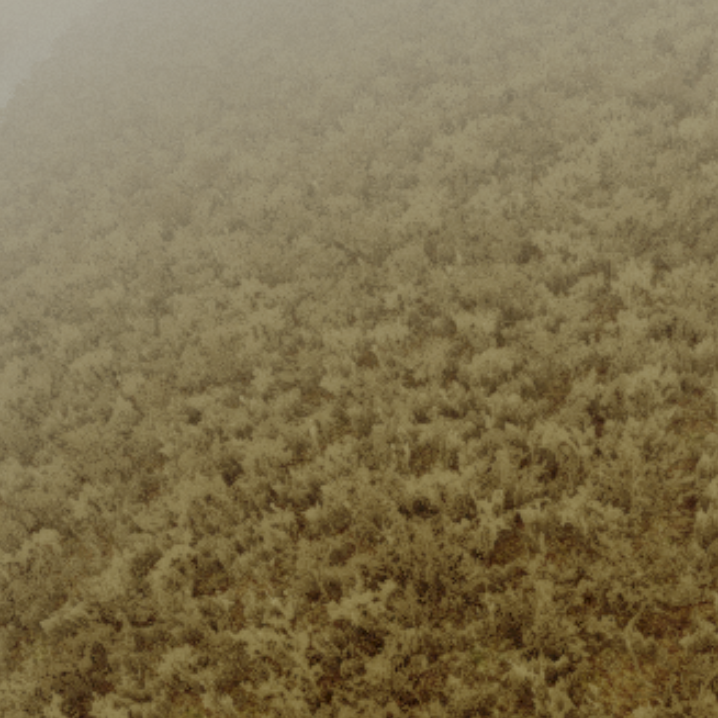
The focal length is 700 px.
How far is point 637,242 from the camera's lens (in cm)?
874

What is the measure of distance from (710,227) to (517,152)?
11.2 ft

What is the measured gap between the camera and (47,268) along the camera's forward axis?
44.1ft

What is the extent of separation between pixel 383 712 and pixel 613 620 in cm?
175

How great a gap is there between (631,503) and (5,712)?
5365 millimetres

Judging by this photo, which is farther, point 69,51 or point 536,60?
point 69,51

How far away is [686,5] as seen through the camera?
14.4 meters

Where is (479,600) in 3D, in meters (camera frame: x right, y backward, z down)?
(0.98, -5.64, 2.01)

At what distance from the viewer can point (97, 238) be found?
44.0 ft

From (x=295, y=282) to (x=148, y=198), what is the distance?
6.46m

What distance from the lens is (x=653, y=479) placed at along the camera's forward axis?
18.7 feet

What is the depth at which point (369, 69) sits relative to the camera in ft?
56.1

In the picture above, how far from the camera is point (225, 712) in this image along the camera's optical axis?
534 centimetres

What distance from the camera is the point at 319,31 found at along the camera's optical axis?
21.8 metres

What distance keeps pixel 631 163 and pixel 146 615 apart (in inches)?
315

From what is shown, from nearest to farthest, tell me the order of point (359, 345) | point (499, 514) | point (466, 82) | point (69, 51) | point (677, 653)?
point (677, 653) → point (499, 514) → point (359, 345) → point (466, 82) → point (69, 51)

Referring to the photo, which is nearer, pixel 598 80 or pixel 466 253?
pixel 466 253

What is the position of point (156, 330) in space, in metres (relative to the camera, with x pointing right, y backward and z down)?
(-3.21, -11.02, -0.39)

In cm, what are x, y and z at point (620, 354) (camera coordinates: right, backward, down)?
(256, -723, 2)

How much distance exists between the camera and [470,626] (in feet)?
17.1

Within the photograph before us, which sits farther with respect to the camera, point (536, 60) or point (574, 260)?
point (536, 60)

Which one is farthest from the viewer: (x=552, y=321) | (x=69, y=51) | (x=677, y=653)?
(x=69, y=51)

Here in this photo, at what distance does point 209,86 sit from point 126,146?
3234mm
